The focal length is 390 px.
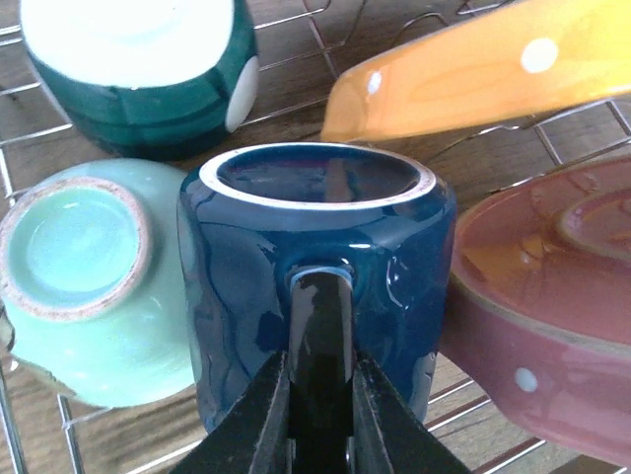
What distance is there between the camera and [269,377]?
0.076m

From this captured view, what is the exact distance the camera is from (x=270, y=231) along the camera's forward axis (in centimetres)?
9.0

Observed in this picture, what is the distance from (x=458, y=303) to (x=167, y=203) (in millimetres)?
112

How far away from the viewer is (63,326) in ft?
0.421

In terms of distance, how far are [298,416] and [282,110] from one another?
216mm

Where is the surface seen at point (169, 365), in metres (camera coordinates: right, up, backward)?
(-0.057, -0.050, -0.150)

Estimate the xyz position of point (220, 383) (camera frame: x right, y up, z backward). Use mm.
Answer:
(-27, -42, -110)

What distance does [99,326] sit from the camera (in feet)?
0.426

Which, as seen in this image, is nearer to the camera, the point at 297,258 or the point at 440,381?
the point at 297,258

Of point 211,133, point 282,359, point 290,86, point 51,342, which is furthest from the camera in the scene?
point 290,86

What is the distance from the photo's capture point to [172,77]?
165mm

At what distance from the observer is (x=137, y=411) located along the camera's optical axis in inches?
7.89

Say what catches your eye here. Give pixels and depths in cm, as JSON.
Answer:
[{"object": "dark blue mug", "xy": [315, 246], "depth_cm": 8.9}]

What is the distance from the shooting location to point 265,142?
0.247 metres

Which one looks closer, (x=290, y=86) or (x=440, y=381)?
(x=440, y=381)

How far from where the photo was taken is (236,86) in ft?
0.607

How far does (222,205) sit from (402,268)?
0.048 metres

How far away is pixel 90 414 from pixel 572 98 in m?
0.240
